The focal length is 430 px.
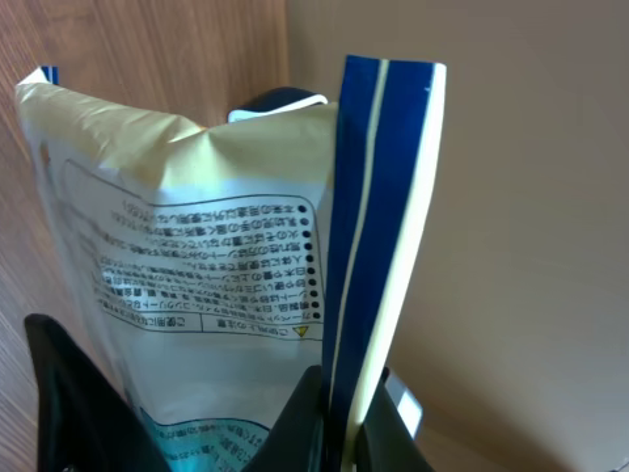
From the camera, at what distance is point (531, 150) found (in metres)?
0.523

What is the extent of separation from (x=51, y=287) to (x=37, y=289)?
1.4cm

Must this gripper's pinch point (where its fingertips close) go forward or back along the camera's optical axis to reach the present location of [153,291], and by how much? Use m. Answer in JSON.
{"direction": "forward", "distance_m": 0.035}

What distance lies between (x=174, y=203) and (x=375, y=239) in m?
0.060

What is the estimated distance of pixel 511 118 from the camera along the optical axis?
51.5 cm

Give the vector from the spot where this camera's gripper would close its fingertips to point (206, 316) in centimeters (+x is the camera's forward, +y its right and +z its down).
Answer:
(3.3, -3.7, -1.0)

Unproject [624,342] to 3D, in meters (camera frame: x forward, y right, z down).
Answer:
(0.606, 0.468, 0.161)

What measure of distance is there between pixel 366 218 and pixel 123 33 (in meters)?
0.410

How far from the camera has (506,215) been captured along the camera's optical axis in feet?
1.952

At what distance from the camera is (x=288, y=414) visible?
2.78 inches

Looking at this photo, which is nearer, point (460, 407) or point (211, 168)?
point (211, 168)

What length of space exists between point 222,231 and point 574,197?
54.8cm

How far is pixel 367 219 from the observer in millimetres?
80

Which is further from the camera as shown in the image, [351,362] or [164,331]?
[164,331]

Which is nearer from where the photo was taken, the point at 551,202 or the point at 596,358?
the point at 551,202

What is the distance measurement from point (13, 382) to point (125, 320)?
38.0 cm

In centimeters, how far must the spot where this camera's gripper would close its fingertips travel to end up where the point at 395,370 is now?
94.9

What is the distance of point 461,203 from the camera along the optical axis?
62.4 cm

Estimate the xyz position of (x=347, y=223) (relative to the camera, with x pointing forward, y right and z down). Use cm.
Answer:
(8.2, 0.7, -0.2)

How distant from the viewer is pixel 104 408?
0.142 metres

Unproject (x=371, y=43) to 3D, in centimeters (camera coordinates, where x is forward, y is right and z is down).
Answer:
(56.2, 7.7, -25.6)

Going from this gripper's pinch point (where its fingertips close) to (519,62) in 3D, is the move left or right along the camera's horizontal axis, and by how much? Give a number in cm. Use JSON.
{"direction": "right", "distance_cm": 23.2}

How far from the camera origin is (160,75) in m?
0.449

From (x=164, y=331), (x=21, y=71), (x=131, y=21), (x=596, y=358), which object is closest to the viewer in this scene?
(x=164, y=331)

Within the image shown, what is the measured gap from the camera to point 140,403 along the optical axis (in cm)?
14.6

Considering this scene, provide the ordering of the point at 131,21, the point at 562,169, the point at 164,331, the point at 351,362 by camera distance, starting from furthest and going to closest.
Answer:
the point at 562,169
the point at 131,21
the point at 164,331
the point at 351,362

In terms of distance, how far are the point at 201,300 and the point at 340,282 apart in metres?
0.058
